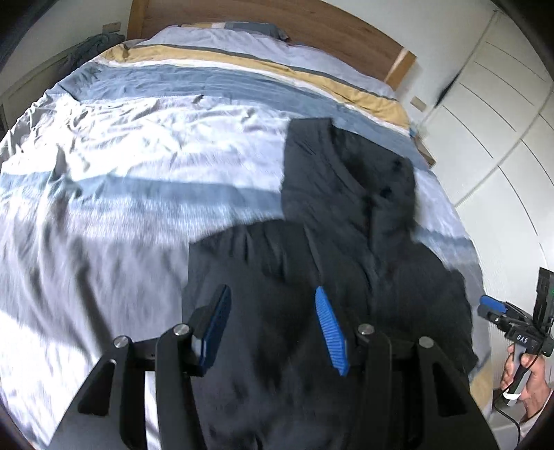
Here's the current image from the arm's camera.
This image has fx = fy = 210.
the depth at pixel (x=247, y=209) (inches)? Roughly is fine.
Looks like 12 in.

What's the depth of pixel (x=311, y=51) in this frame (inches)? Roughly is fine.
Its depth is about 31 in.

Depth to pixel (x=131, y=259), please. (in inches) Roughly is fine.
8 in or so.

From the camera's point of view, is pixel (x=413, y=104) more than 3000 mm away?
No.

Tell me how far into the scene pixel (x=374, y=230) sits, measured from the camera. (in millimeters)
About 313 mm.

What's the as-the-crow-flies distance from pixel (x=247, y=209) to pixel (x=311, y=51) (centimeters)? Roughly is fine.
Around 106 cm.

